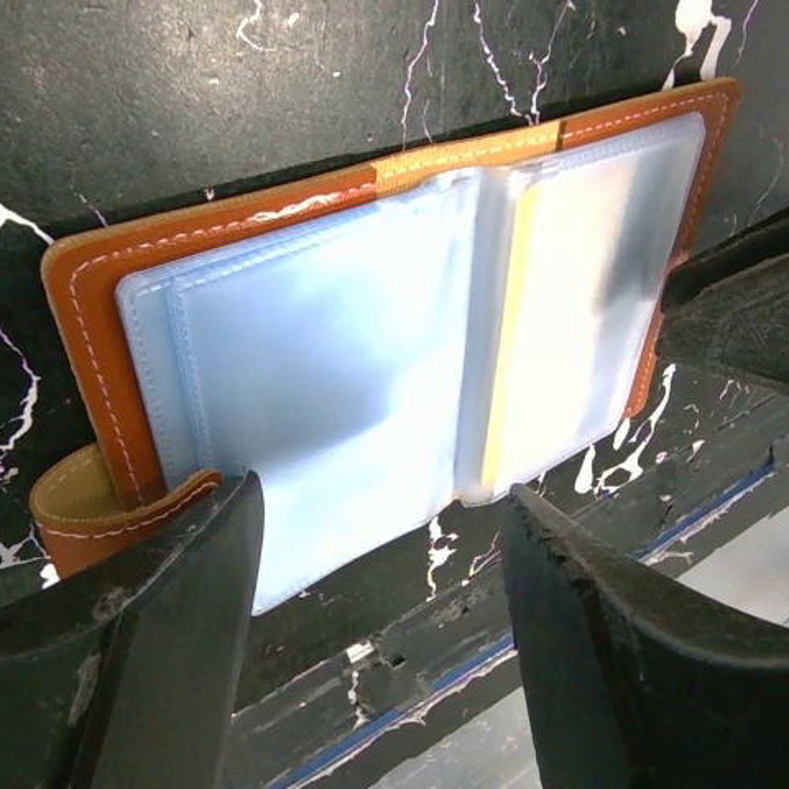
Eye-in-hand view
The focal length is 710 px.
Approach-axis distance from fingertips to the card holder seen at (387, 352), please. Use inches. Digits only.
0.8
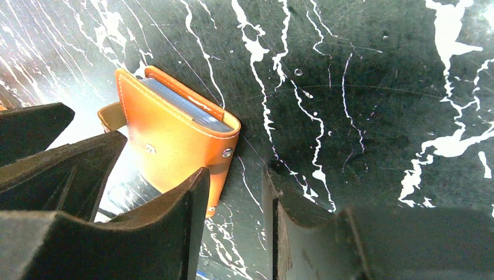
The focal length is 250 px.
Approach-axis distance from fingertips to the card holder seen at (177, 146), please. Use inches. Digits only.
0.5
